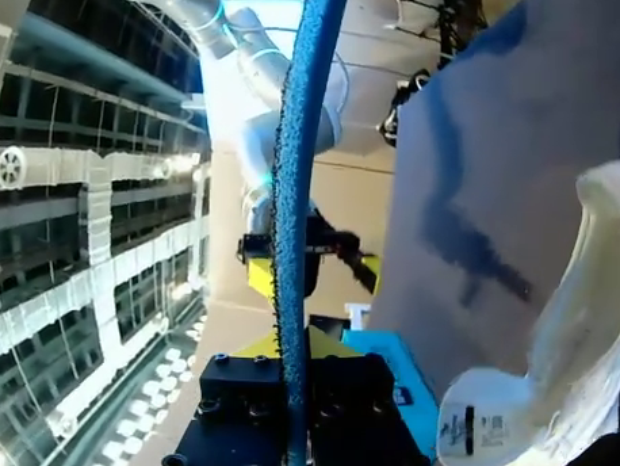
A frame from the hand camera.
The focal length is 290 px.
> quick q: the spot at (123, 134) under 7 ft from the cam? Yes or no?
No.
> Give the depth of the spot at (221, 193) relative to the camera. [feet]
About 7.7 ft.
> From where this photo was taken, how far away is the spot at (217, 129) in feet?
About 6.1 ft.
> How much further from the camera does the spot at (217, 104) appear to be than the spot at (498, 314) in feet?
About 4.6 ft.
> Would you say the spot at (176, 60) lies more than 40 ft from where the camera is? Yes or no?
No.
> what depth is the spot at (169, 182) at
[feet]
About 20.0 ft.
